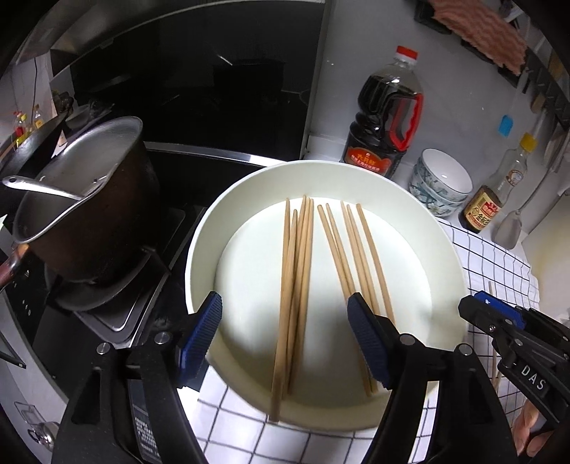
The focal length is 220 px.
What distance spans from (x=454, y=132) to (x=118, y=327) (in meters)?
0.617

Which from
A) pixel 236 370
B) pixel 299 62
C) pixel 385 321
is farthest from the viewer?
pixel 299 62

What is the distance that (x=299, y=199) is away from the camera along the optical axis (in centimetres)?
29.6

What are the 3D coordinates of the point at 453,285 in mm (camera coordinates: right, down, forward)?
(197, 54, 195)

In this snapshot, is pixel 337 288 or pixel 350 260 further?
pixel 350 260

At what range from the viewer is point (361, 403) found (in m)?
0.153

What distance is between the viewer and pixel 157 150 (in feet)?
1.311

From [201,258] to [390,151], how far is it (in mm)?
293

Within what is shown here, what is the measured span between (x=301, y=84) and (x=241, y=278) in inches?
10.89

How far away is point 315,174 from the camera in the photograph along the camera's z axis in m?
0.275

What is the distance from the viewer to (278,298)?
0.216 metres

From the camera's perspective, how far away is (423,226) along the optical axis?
0.247 m

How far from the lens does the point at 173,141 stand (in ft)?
1.292

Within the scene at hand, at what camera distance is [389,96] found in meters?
0.224

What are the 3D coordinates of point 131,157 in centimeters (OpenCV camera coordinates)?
(-13.3, -7.0, 14.6)

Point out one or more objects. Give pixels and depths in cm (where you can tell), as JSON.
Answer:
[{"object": "metal pot", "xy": [82, 214]}, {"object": "large white plate", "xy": [442, 250], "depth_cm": 22.3}]

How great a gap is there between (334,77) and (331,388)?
0.445 meters

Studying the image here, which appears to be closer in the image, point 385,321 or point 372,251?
point 385,321
